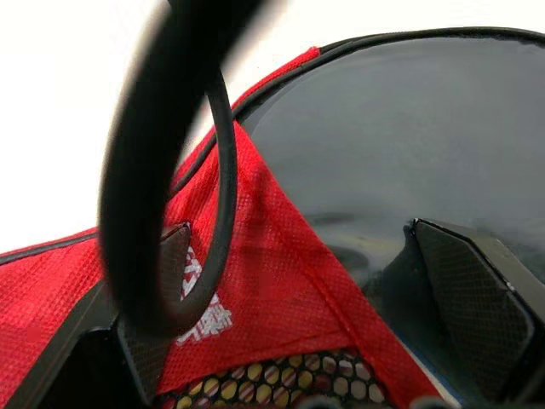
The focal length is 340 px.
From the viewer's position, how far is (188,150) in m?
0.115

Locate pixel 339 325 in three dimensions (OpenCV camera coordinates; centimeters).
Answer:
(1.8, 3.1, 8.4)

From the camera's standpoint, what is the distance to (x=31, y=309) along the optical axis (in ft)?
0.297

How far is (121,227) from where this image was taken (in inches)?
3.57

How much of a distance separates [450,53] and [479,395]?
0.404 ft

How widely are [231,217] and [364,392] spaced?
5.7 centimetres

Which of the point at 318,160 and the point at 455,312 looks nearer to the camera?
the point at 455,312

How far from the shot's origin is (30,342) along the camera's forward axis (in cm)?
8.5

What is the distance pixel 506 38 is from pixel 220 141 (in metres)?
0.137

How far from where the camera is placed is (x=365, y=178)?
0.110 meters

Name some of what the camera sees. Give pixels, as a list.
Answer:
- black cable (183, 163)

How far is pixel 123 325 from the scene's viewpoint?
0.064 m

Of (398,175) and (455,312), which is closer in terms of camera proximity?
(455,312)

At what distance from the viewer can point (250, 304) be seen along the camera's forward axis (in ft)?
0.295

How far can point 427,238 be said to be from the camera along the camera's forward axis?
0.090m

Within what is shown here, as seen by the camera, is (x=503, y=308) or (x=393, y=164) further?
(x=393, y=164)

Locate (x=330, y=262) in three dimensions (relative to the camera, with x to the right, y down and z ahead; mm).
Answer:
(17, 16, 92)

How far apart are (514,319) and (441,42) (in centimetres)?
12.1
